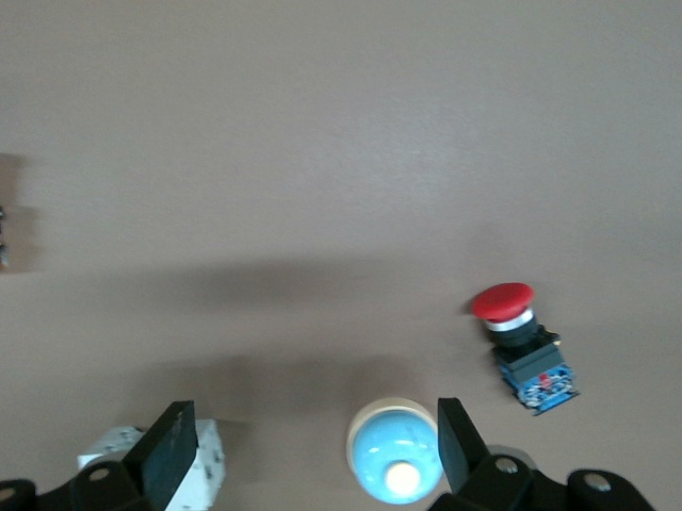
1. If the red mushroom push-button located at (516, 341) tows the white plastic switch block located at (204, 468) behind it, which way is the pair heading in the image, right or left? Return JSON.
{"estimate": "right"}
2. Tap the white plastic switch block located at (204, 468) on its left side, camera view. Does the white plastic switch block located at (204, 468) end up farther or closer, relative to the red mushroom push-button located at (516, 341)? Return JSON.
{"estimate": "closer"}
